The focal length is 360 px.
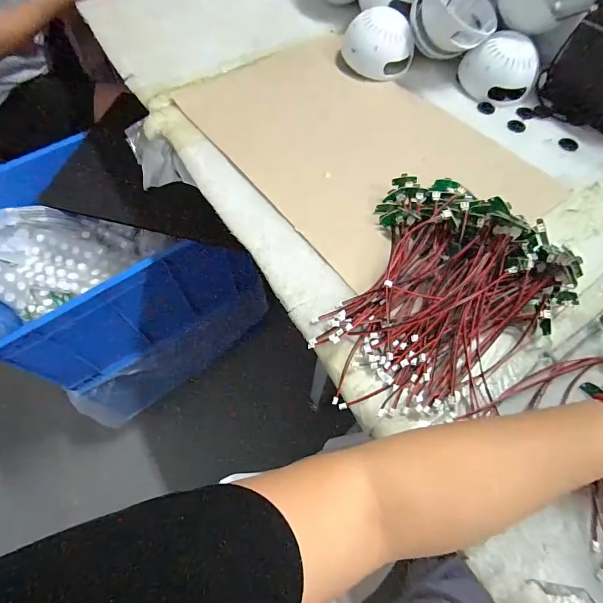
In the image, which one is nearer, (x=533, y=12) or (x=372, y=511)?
(x=372, y=511)

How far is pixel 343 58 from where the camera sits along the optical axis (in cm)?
58.1

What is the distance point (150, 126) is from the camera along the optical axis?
0.522 m

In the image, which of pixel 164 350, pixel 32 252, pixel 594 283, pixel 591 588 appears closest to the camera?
pixel 591 588

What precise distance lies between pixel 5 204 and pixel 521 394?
39.19 inches

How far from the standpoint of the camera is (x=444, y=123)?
1.809ft

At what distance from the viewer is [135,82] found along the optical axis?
0.564 metres

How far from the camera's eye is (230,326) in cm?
105.8

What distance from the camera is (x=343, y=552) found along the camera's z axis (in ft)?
0.802

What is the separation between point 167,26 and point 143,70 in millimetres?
110

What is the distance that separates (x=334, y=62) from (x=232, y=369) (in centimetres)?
81.8

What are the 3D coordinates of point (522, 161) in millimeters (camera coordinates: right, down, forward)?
(309, -196, 508)

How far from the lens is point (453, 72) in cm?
57.6

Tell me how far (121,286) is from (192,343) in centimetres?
28.7

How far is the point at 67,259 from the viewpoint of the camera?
2.693 ft

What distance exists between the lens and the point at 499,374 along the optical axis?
36.7 centimetres

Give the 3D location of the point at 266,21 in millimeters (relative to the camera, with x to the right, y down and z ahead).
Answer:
(-62, -504, 653)

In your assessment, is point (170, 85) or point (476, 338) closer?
point (476, 338)

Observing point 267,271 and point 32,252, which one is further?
point 32,252

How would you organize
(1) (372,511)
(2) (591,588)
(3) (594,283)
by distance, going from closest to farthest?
(1) (372,511)
(2) (591,588)
(3) (594,283)

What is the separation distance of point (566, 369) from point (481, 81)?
0.430 m

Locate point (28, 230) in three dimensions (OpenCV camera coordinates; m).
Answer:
(-0.619, -0.160, 0.826)

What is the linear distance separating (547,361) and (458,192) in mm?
203
